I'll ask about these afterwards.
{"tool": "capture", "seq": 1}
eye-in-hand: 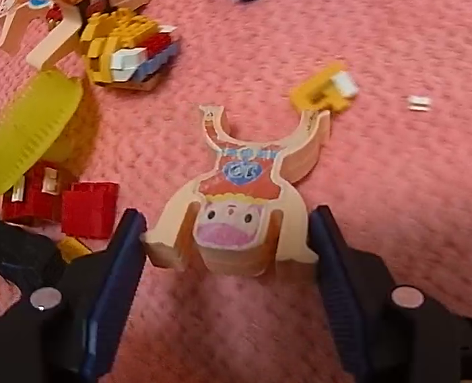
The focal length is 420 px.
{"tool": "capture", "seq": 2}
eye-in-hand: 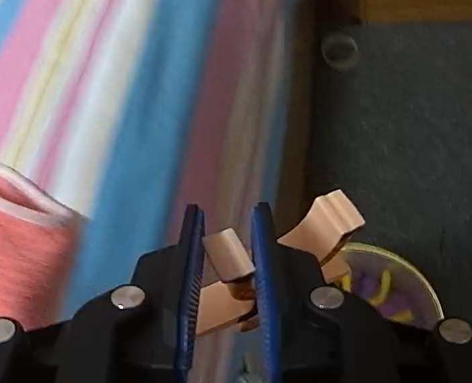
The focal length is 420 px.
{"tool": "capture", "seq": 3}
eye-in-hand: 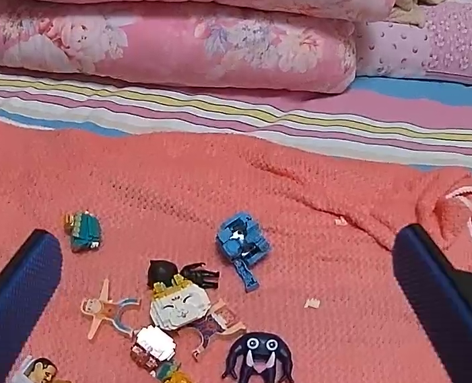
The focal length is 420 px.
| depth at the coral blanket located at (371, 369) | 16.7 inches |
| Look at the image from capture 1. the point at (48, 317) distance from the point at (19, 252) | 4.3 inches |
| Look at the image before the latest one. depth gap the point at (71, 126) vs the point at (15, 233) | 1.9 inches |
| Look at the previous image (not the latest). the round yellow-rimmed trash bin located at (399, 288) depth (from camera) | 19.5 inches |
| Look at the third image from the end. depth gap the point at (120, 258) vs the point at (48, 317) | 0.8 inches |
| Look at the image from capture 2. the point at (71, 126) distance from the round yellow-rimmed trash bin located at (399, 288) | 16.8 inches |
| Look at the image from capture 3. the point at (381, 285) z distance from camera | 19.3 inches |
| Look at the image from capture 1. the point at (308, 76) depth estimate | 6.4 inches |
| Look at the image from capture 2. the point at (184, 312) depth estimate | 3.1 inches |
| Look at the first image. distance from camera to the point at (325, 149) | 6.0 inches |
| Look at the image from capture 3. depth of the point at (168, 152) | 22.2 inches |
